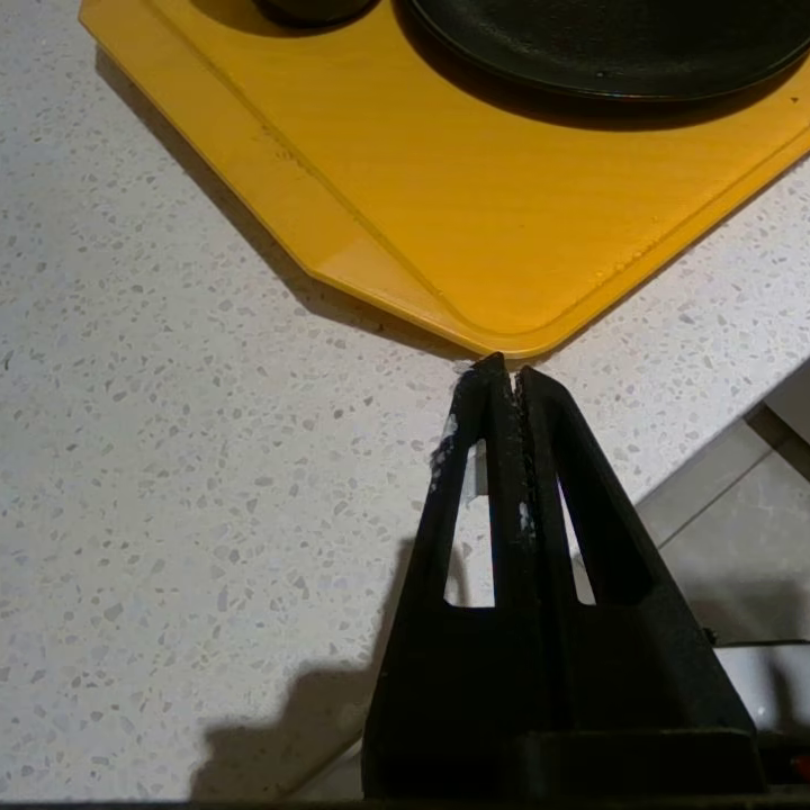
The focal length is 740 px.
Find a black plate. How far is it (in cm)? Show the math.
Position in the image: (591, 48)
Opposite edges: (451, 50), (808, 50)
Span in pixels = 808 − 451 = 357 px
Physical span ≈ 15.5 cm
Distance from the camera = focal length × physical span ÷ span in pixels = 740 × 15.5 ÷ 357 = 32.1 cm
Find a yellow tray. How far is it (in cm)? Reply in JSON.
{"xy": [491, 217], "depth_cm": 29.6}
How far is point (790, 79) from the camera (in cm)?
32.7
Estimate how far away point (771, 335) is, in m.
0.274
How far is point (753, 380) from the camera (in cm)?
26.7
